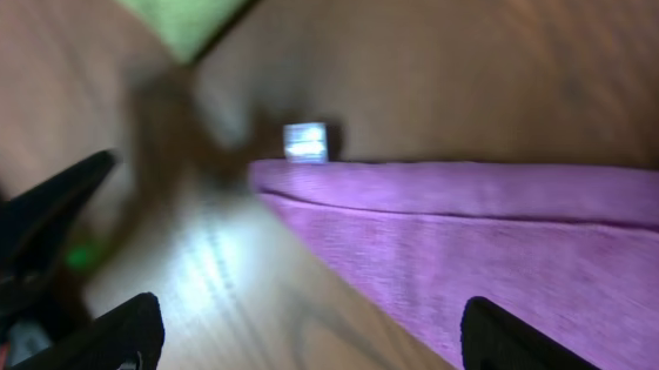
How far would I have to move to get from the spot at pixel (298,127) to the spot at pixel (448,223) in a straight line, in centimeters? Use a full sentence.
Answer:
The distance of the spot at pixel (298,127) from the spot at pixel (448,223) is about 11.2cm.
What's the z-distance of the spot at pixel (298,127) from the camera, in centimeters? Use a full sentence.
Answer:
The spot at pixel (298,127) appears at a camera distance of 23.9cm.
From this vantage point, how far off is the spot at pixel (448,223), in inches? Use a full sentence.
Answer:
Measured from the camera, the spot at pixel (448,223) is 9.6in away.
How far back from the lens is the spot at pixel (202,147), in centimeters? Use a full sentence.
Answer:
The range from the camera to the spot at pixel (202,147) is 27.1cm.
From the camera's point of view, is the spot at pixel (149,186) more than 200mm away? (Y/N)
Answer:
Y
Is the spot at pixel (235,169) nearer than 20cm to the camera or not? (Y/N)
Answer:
N
